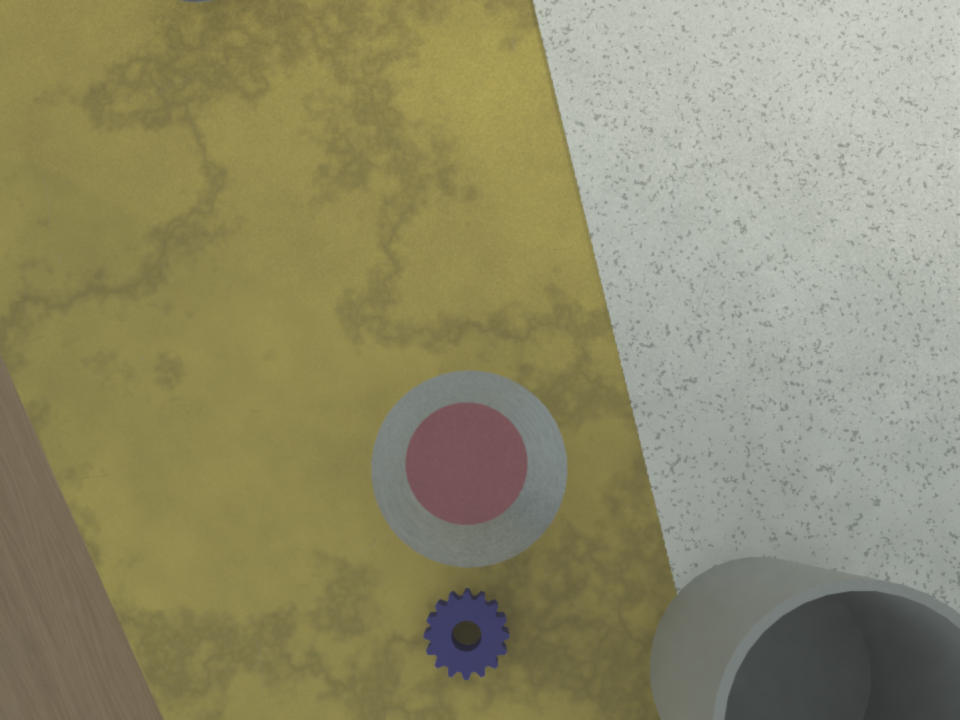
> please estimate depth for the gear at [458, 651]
Estimated at 38.0 cm.
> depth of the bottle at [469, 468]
Looks like 26.8 cm.
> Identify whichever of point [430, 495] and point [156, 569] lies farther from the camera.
That's point [156, 569].
